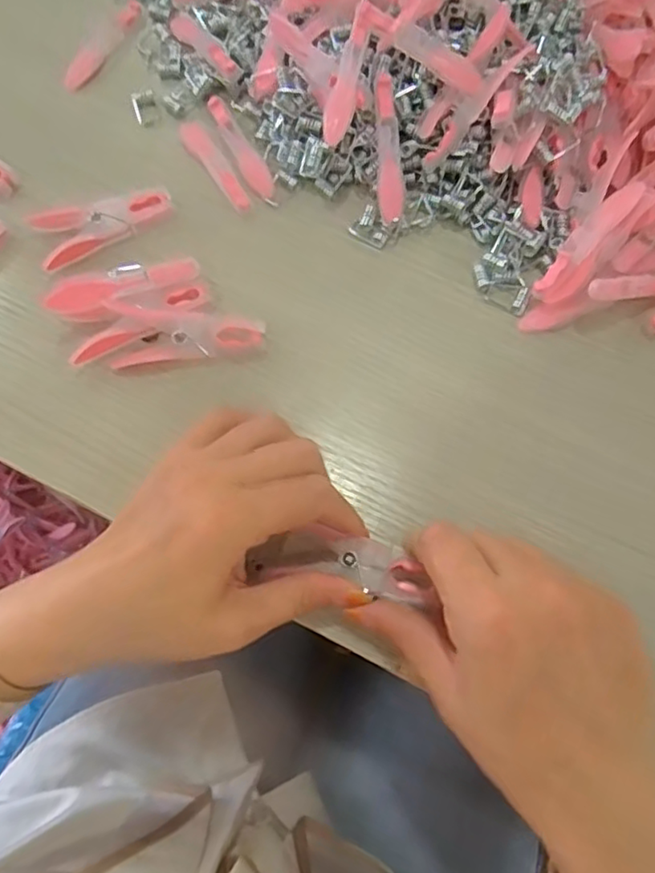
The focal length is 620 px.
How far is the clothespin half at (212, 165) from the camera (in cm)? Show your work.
Edges: (184, 122), (246, 209)
Actual span ≈ 6.4 cm
Span in pixels = √((246 - 184)² + (209 - 122)²) = 107 px
Depth = focal length × actual span / span in pixels = 620 × 6.4 / 107 = 37.1 cm
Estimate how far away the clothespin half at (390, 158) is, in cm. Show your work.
Edges: (388, 74), (390, 225)
Actual span ≈ 8.3 cm
Span in pixels = √((390 - 388)² + (225 - 74)²) = 151 px
Depth = focal length × actual span / span in pixels = 620 × 8.3 / 151 = 34.1 cm
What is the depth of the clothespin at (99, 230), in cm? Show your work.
Edges: (40, 231), (164, 191)
Actual span ≈ 7.4 cm
Span in pixels = √((164 - 40)² + (231 - 191)²) = 130 px
Depth = focal length × actual span / span in pixels = 620 × 7.4 / 130 = 35.3 cm
